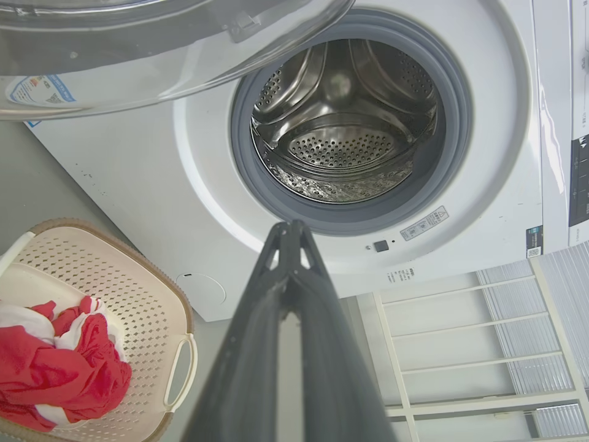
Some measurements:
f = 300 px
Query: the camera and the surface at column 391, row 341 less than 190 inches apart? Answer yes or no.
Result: Yes
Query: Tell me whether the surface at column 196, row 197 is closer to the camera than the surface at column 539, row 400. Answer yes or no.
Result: Yes
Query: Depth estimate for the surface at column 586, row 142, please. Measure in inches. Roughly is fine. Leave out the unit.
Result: 15
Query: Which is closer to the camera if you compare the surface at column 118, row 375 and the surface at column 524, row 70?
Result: surface at column 524, row 70
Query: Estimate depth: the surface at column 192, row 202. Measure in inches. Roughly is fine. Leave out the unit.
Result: 20
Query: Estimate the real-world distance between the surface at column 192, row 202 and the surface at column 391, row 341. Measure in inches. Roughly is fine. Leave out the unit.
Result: 73
